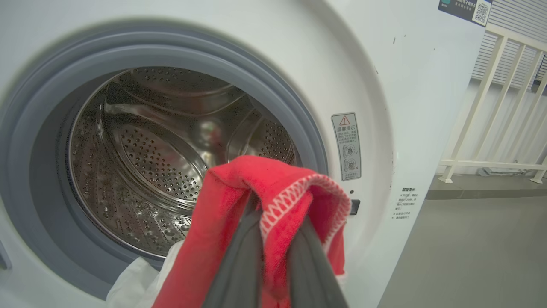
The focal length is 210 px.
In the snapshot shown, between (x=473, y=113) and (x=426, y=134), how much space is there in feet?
5.317

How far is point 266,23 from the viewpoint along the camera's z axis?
0.172m

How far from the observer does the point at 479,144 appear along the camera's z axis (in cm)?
149.1

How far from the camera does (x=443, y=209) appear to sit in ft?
4.252

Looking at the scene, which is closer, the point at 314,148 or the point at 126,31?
the point at 126,31

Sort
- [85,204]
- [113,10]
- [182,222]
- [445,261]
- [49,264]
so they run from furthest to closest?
1. [445,261]
2. [182,222]
3. [85,204]
4. [49,264]
5. [113,10]

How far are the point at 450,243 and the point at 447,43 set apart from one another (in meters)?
1.172

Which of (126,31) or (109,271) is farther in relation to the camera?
(109,271)

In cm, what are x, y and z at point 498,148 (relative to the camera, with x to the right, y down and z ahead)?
(175.7, -13.8, 154.2)

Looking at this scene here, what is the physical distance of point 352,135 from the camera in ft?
0.758

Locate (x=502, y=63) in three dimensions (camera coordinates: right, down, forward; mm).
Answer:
(1414, -639, 1190)

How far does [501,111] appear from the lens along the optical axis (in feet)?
4.536

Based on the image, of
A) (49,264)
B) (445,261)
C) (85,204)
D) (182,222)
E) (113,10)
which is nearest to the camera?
(113,10)

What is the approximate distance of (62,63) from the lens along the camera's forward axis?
0.505 ft

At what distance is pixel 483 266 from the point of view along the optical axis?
850 mm

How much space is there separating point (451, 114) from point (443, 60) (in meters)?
0.062

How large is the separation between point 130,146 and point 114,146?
0.039 meters

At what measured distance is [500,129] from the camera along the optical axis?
4.793 feet

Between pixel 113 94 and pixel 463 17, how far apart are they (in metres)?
0.635

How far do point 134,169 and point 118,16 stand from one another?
0.509 metres

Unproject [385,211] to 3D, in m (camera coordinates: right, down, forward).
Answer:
(0.141, 0.057, 0.261)

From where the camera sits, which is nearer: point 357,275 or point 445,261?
point 357,275

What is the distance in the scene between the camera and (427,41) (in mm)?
189
